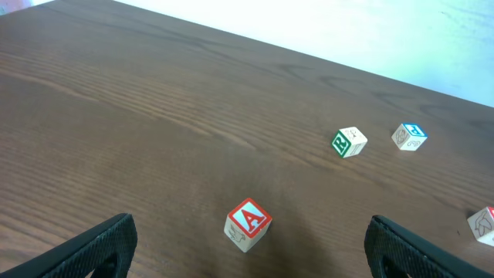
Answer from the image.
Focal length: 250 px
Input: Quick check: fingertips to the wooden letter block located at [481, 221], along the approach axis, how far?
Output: 145 mm
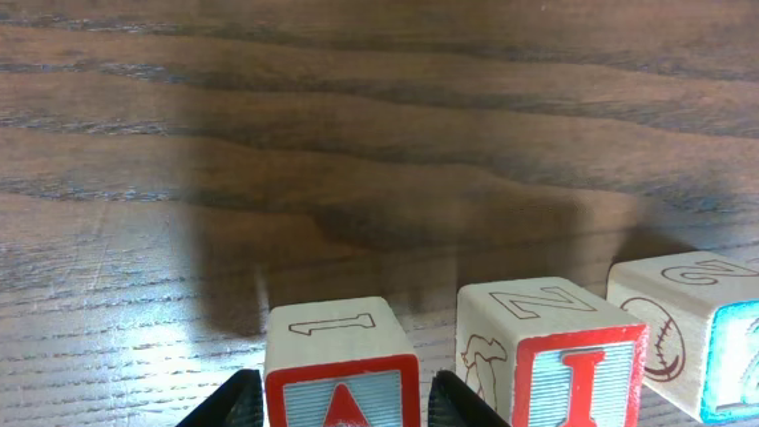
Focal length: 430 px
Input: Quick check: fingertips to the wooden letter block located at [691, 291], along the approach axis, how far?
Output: 11 mm
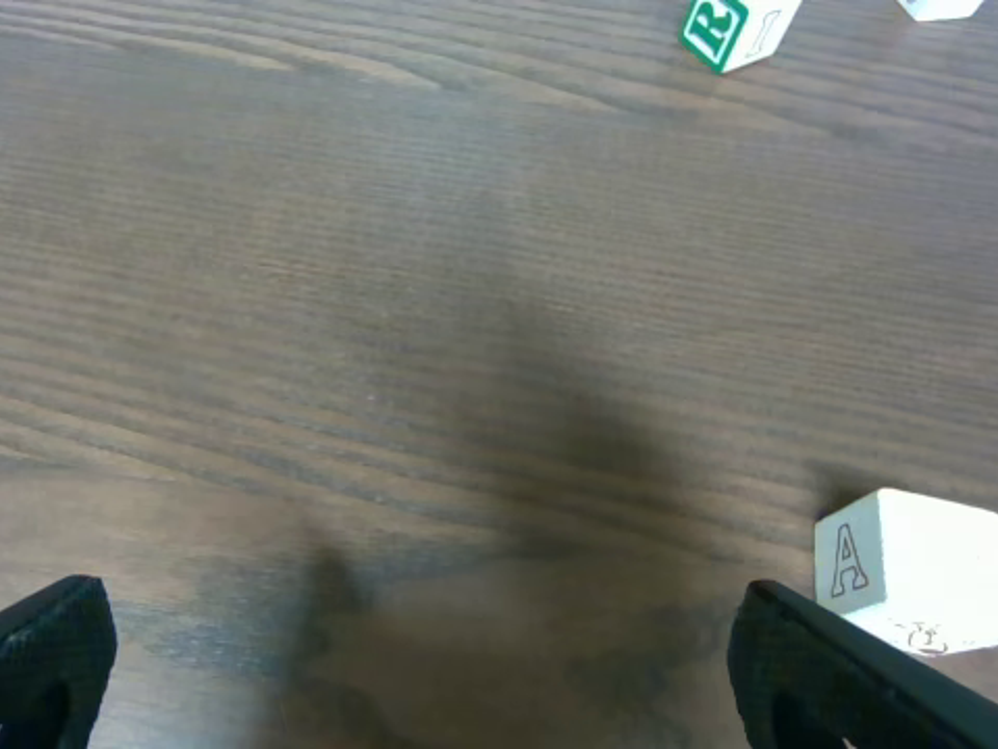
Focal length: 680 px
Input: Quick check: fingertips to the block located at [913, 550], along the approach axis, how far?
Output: 51 mm
